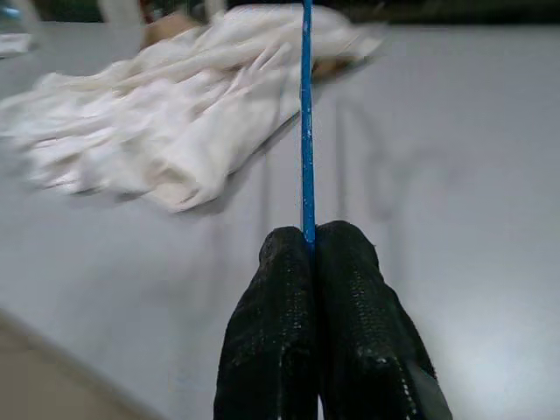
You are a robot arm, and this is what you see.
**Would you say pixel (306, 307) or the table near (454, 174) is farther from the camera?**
table near (454, 174)

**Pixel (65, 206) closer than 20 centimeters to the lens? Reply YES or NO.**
NO

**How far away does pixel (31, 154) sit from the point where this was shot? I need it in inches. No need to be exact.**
13

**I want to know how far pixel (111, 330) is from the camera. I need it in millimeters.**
203

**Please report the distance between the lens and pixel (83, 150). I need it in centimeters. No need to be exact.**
33

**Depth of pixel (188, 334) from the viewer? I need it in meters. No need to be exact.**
0.20

